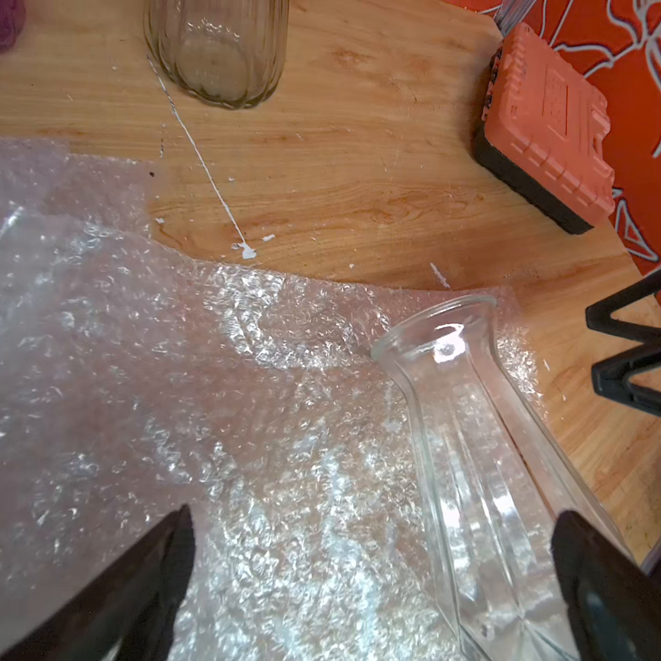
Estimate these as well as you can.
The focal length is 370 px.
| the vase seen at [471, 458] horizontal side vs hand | right |
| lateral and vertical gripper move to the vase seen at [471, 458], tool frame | 73 millimetres to the right, 130 millimetres down |
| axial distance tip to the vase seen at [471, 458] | 147 millimetres |
